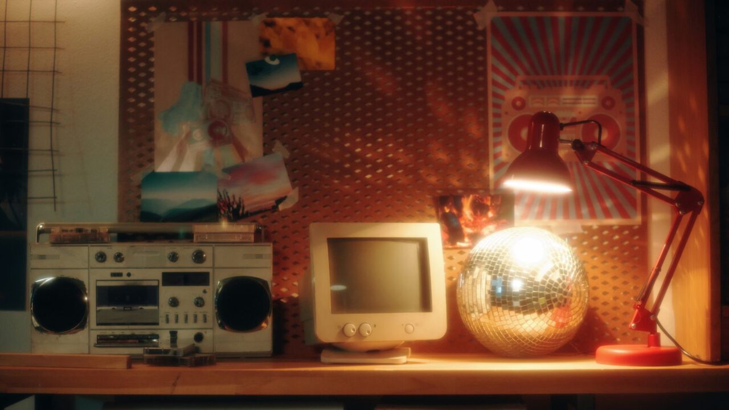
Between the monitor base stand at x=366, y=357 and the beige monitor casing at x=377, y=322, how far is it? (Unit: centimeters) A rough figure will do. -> 7 cm.
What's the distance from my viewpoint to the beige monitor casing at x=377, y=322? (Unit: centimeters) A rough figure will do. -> 157 cm.
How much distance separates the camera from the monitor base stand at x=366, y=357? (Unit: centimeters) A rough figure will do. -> 156 cm.
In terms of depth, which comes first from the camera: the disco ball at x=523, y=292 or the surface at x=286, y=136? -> The disco ball at x=523, y=292.
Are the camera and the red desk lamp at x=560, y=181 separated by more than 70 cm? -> Yes.
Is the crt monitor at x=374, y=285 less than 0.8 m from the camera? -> No.
